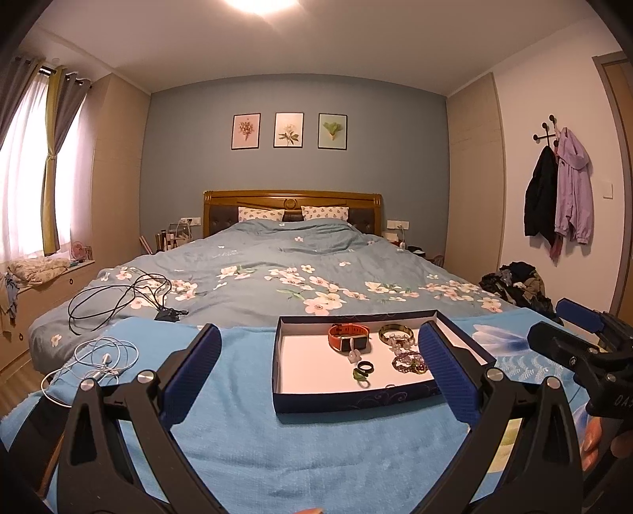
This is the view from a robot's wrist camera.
Q: Camera distance of the point at x=422, y=303?
A: approx. 0.75 metres
Q: I want to know how far the point at x=346, y=329 is from the camera.
A: approx. 0.40 metres
Q: Identify the one closer to the camera: the point at x=345, y=266 or the point at x=284, y=193.
A: the point at x=345, y=266
Q: How far off is the point at x=182, y=433 from the point at x=284, y=193?
A: approx. 2.29 metres
Q: How much distance separates the camera from the point at x=131, y=231?
A: approx. 2.16 metres
Q: Farther one, the point at x=182, y=433 or the point at x=325, y=140?
A: the point at x=325, y=140
Q: What is the true 3D distance from the point at x=422, y=303 to the point at x=325, y=140?
A: approx. 2.06 metres
